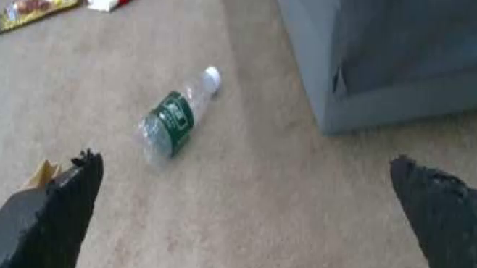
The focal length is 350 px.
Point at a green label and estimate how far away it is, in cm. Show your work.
Location: (174, 112)
Endpoints: (164, 127), (192, 114)
Size in pixels = sqrt((192 - 164)**2 + (127 - 114)**2) = 31 px
Physical size ~ 4.9 cm
Depth = focal length * physical size / size in pixels = 350 * 4.9 / 31 = 55.3 cm
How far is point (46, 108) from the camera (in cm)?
68.6
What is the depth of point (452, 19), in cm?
38.0
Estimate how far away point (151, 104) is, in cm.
65.6
